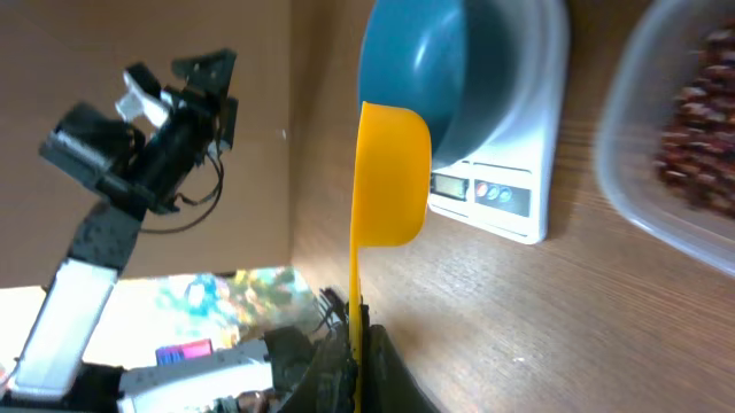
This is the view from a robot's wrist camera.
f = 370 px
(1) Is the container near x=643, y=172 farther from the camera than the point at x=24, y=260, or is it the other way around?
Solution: My answer is the point at x=24, y=260.
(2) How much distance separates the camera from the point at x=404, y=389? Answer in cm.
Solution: Approximately 6.1 cm.
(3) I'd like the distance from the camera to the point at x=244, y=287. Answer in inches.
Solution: 108.9 in.
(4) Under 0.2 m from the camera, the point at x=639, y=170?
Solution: Nope
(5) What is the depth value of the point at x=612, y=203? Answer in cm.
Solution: That's 25.6 cm.
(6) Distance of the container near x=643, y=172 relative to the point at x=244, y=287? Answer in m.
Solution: About 2.818 m, straight-line.
